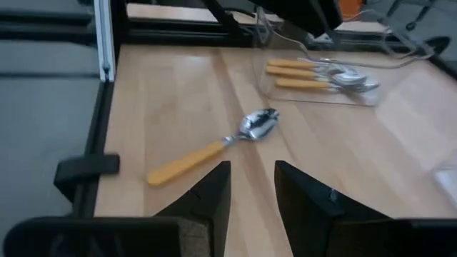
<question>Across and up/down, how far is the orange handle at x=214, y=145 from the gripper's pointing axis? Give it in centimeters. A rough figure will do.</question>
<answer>Move 3 centimeters left and 6 centimeters down.</answer>
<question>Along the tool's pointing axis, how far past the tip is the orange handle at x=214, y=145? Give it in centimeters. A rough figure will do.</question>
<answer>16 centimeters in the pointing direction.</answer>
